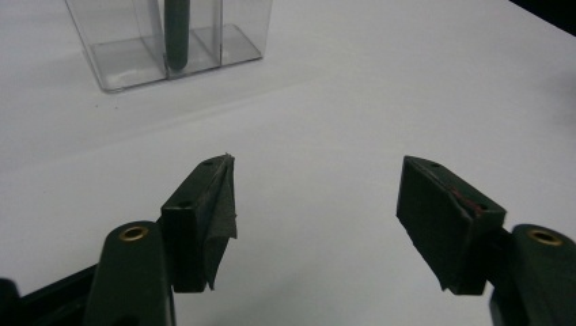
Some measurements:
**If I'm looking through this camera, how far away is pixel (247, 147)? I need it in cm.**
19.2 centimetres

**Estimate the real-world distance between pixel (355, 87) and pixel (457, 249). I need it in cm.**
20.2 centimetres

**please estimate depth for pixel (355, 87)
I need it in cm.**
25.5 centimetres

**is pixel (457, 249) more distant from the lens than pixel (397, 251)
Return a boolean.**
false

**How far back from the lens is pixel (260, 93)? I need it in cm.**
22.7 centimetres

